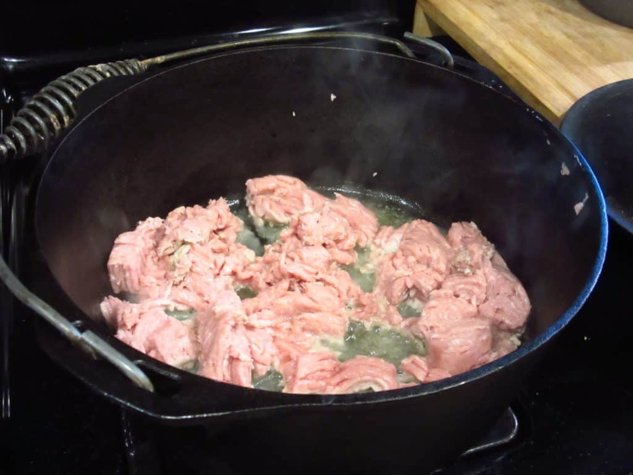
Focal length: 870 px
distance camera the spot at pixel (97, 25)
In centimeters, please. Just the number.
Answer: 49.2
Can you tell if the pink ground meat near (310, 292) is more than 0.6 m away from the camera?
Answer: no
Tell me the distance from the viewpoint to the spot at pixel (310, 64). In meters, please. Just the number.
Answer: 0.480
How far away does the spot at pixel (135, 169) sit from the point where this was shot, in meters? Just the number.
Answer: 0.465
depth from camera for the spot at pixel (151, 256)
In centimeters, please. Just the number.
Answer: 46.2
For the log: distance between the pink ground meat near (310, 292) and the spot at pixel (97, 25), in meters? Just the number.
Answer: 0.196
